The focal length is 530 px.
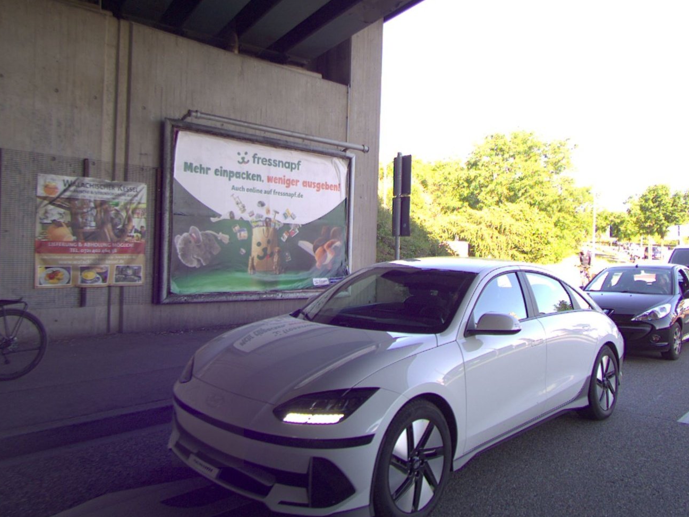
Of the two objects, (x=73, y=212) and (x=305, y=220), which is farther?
(x=305, y=220)

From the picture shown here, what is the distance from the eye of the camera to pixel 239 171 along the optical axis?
877 centimetres

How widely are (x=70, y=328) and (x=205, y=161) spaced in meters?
3.11

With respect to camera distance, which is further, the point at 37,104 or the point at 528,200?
the point at 528,200

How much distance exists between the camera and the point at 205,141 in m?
8.36

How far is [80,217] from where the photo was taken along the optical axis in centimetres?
719

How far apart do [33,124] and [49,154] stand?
414mm

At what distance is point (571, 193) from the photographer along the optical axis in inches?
2029

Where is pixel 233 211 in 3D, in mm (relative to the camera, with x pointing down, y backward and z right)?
(-763, -8681, -1847)

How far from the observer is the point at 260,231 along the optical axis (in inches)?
358

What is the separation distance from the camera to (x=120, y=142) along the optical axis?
7.64 m

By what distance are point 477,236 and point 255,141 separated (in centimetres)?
4055

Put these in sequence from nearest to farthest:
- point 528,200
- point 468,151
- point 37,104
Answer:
1. point 37,104
2. point 528,200
3. point 468,151

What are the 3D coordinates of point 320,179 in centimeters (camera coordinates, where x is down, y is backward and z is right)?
(-144, -991, -46)

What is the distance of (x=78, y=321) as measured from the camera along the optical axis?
728 cm

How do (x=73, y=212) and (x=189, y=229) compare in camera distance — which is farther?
(x=189, y=229)

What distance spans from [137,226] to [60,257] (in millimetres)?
1152

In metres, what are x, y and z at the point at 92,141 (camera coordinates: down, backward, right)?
(-1.60, -7.31, -3.58)

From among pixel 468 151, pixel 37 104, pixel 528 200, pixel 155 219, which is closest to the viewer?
pixel 37 104

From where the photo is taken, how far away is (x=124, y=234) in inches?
300

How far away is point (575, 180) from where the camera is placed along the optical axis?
2280 inches

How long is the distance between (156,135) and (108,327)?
9.36ft

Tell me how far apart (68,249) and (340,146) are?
5.28 meters
